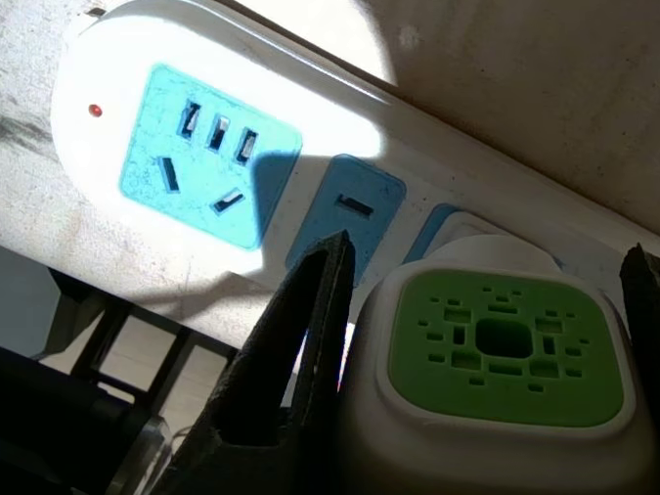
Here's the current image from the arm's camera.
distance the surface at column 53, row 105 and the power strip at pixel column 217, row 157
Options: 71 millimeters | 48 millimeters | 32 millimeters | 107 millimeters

48 millimeters

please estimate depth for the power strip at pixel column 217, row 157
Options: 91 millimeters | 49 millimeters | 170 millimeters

170 millimeters

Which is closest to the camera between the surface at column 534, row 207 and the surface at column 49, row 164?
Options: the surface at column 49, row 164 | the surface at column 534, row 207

the surface at column 534, row 207

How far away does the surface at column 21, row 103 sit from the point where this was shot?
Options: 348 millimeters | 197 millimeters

197 millimeters

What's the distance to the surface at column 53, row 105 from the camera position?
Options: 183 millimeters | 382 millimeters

183 millimeters

